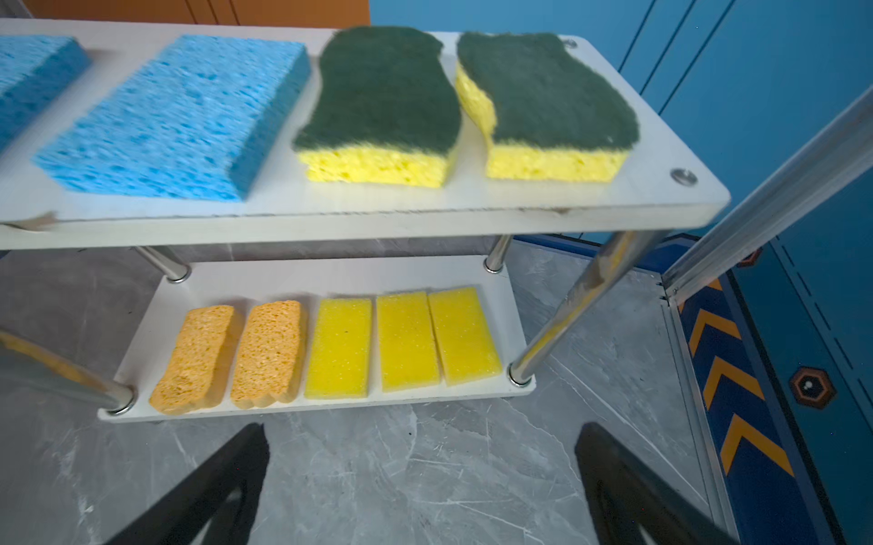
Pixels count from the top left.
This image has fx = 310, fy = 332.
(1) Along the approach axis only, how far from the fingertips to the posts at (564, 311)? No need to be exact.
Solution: It's 14 cm.
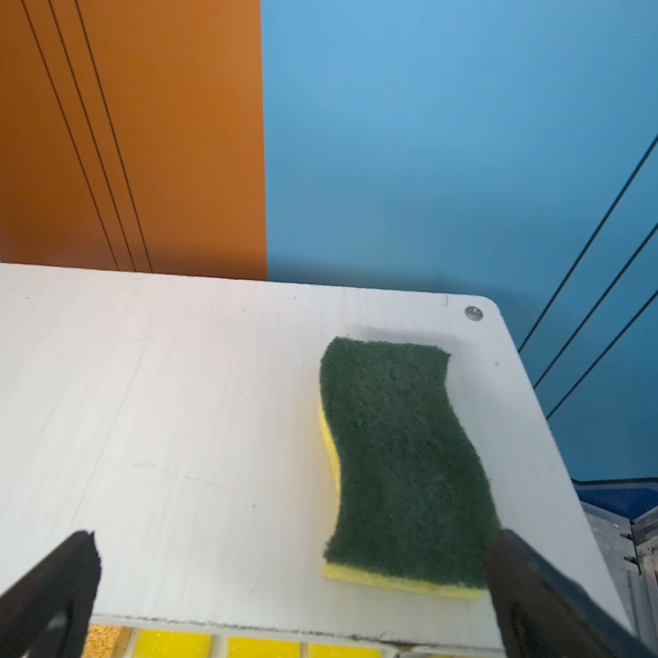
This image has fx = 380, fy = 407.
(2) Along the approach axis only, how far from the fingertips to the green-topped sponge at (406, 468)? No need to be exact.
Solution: It's 6 cm.
